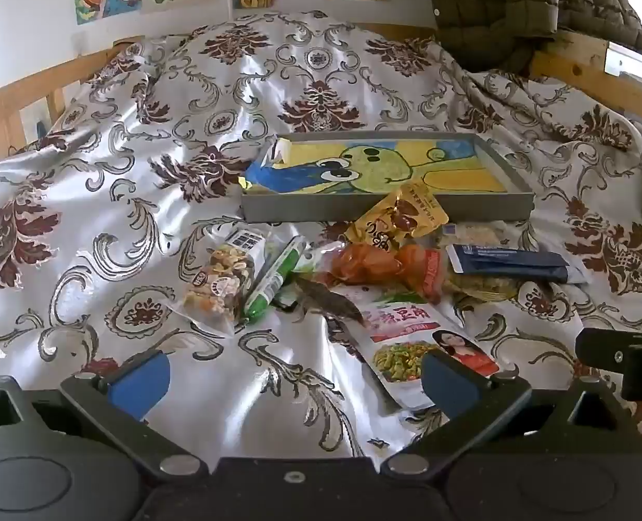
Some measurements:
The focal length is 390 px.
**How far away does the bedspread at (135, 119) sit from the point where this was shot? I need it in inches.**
23.0 inches.

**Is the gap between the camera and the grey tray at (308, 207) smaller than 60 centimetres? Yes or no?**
Yes.

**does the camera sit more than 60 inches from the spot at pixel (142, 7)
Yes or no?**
No.

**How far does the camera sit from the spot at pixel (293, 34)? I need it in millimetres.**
787 millimetres.

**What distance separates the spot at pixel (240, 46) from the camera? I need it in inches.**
29.7 inches.

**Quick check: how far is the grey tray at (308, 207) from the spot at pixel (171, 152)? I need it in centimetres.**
27.4 centimetres.

